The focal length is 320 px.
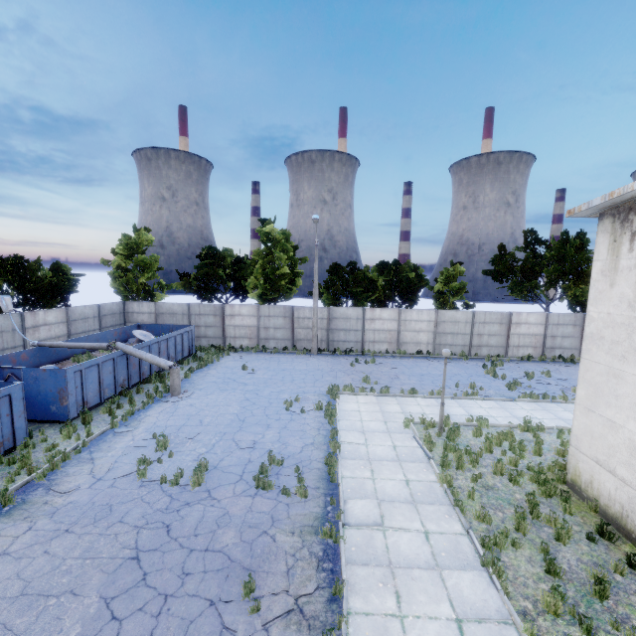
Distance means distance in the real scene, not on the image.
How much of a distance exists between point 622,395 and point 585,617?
4.95 meters

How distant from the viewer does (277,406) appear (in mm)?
14945

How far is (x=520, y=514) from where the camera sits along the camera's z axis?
803 centimetres

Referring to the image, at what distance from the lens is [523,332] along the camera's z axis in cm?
2558

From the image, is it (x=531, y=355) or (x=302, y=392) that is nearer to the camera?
(x=302, y=392)

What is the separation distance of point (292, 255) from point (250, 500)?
2081 centimetres

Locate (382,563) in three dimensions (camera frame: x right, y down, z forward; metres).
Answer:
(1.37, 5.28, 6.82)

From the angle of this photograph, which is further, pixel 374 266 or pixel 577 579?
pixel 374 266

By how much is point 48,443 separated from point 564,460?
1762 centimetres

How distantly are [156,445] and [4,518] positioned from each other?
393 cm

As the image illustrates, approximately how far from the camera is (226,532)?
7.57 metres

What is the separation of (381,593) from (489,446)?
7249 millimetres

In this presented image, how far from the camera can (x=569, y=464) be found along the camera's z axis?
9.48m

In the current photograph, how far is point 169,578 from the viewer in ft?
20.9

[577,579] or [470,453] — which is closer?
[577,579]

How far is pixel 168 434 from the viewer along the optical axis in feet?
38.9

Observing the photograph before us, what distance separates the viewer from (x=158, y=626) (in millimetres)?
5508

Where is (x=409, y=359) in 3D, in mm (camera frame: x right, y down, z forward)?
(7100, 3185, 24562)

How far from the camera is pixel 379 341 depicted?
26.2 meters

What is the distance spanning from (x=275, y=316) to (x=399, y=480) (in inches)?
725

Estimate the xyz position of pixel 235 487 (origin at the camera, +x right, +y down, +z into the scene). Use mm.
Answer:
(-2395, 4891, 9180)

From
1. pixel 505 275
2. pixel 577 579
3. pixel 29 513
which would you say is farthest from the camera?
pixel 505 275

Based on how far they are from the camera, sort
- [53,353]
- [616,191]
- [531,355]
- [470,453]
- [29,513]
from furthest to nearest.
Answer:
[531,355]
[53,353]
[470,453]
[29,513]
[616,191]
